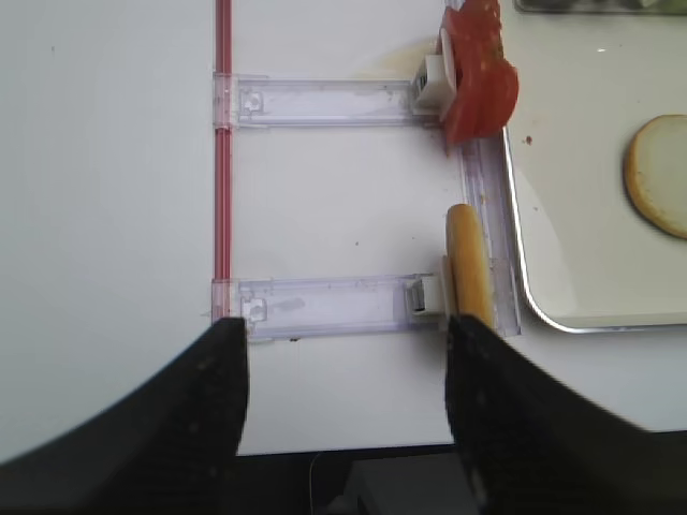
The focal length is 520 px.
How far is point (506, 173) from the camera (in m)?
0.349
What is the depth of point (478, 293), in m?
0.245
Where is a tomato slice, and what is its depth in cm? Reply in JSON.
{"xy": [480, 112], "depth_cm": 31.3}
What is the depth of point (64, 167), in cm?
33.7
